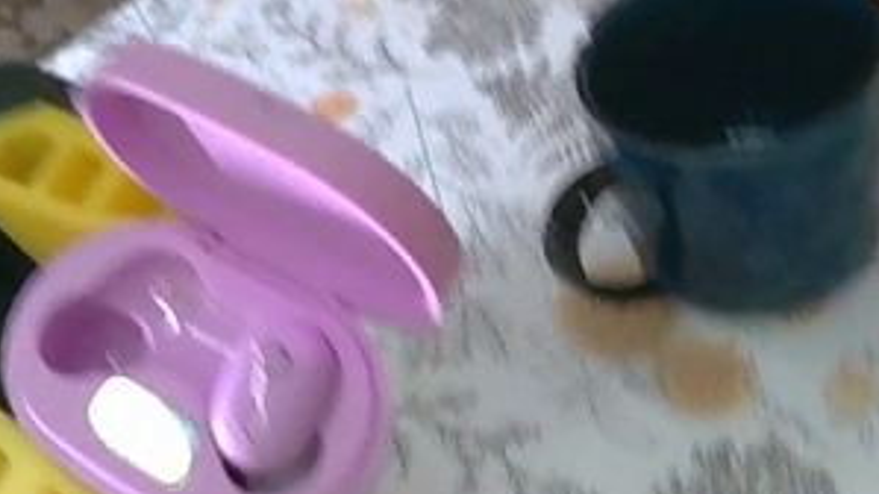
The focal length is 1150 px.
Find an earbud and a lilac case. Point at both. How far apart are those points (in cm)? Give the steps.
Earbud: pixel (268, 401), depth ≈ 15.4 cm
Lilac case: pixel (301, 239), depth ≈ 16.4 cm
Offset in the image plane ≈ 2.2 cm
Depth offset = 16.4 - 15.4 = 1.0 cm
Distance = √(offset in the image plane² + depth offset²) = √(2.2² + 1.0²) = 2.4 cm
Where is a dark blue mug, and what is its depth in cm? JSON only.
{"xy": [733, 83], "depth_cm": 38.7}
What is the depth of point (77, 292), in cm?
17.2
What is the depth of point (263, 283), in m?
0.17
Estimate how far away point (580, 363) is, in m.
0.38
